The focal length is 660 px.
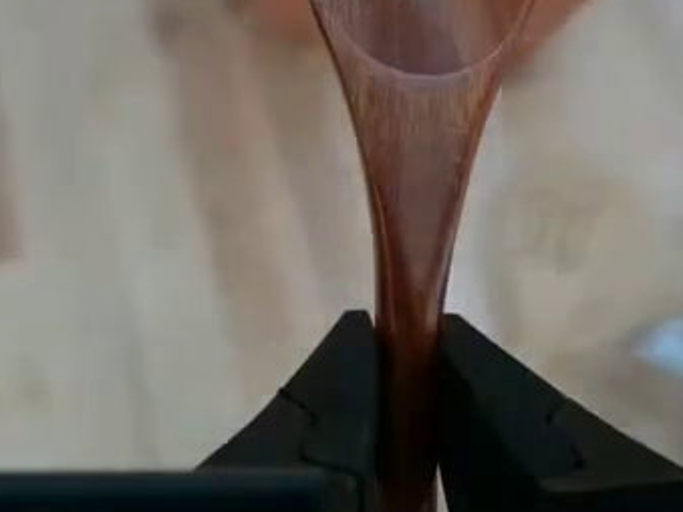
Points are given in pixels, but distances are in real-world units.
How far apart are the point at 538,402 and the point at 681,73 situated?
38.7 centimetres

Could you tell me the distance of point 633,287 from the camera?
347mm

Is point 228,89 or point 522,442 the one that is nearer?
point 522,442

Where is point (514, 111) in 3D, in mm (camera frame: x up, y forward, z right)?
(82, 371, 98)

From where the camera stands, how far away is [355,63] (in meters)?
0.096

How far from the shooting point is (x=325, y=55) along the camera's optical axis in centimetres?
36.8

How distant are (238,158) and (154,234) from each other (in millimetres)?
59

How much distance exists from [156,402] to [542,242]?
21.1 cm

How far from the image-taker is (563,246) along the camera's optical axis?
349 mm

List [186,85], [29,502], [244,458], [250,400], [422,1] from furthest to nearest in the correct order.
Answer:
[186,85]
[250,400]
[422,1]
[244,458]
[29,502]

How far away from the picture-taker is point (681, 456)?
32.4 centimetres

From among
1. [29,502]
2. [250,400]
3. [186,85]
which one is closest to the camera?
[29,502]

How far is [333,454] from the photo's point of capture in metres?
0.063

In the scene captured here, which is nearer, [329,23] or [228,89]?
[329,23]

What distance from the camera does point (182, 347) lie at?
31.5 cm

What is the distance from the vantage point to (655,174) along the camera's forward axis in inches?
14.49

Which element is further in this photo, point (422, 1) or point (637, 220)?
point (637, 220)

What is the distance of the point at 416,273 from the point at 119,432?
0.807ft

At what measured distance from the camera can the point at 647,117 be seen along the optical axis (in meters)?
0.378

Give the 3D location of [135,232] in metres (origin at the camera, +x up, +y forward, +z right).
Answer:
(0.012, 0.329, -0.103)

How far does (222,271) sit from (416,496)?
244 millimetres

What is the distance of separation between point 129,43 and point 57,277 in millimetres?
136

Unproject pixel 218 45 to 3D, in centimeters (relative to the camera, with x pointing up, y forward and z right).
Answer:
(11.8, 36.4, -6.9)
